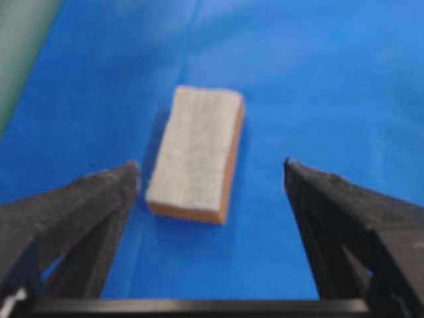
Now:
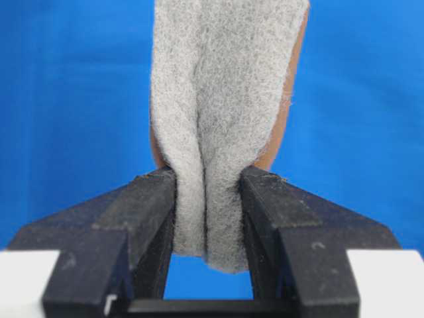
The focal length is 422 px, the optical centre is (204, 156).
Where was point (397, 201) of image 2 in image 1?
out of view
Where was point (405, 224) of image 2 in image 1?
out of view
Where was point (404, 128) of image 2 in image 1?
out of view
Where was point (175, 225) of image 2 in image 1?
moved
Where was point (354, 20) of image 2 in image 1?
[413, 72]
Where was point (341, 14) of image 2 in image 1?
[402, 68]
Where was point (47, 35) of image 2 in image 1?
[166, 78]
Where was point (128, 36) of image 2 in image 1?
[229, 80]
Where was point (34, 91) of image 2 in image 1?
[151, 116]
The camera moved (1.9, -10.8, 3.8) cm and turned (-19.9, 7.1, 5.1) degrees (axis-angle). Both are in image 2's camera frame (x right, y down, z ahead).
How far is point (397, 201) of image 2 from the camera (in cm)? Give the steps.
Match in image 1: out of view, so can't triangulate
Depth by eye ≈ 26.4 cm
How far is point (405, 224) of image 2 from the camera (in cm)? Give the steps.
Match in image 1: out of view, so can't triangulate
Depth by eye ≈ 26.3 cm
